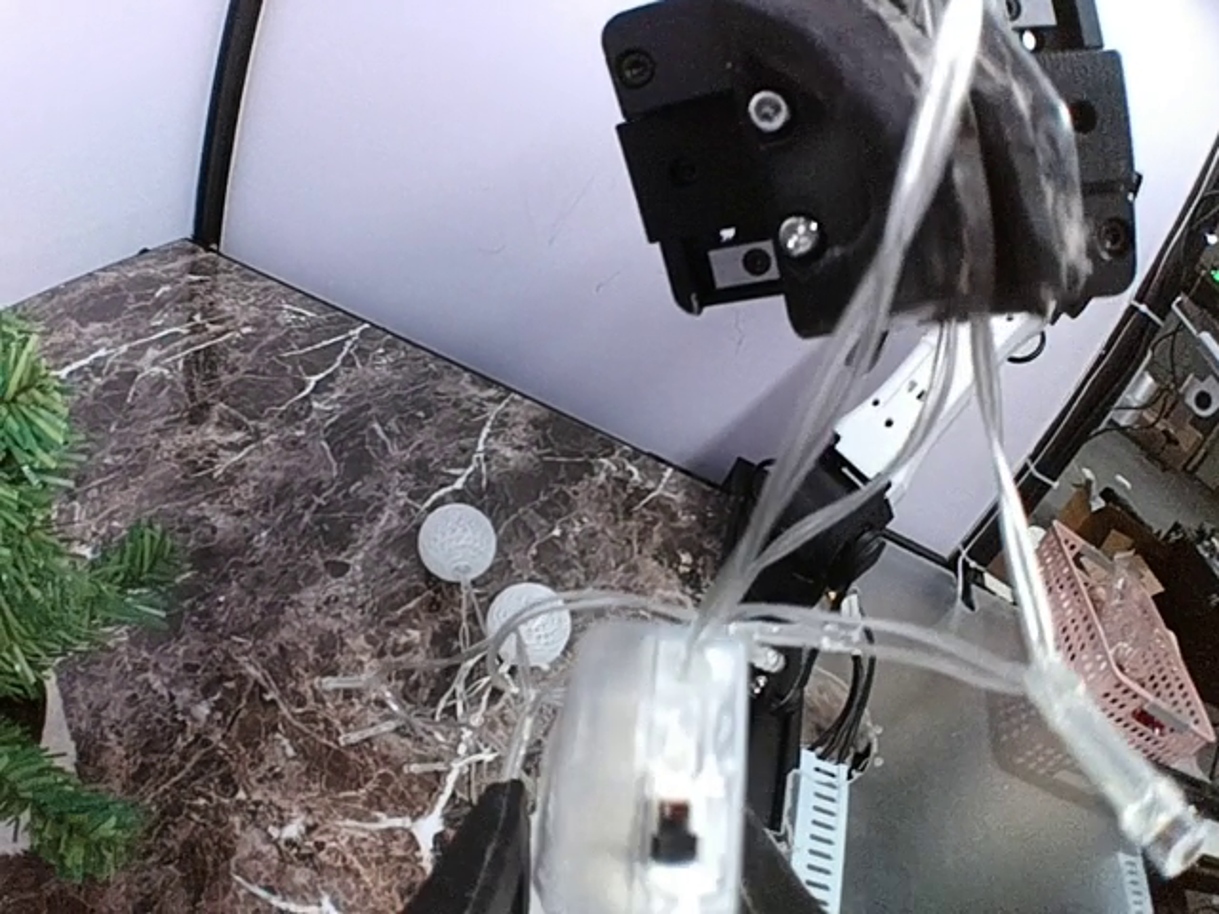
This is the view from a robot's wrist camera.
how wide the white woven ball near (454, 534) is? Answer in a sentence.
The span of the white woven ball near (454, 534) from edge to edge is 50 mm.
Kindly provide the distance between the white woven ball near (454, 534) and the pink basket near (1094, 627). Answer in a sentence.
Measured in 3D, the distance from the white woven ball near (454, 534) to the pink basket near (1094, 627) is 618 mm.
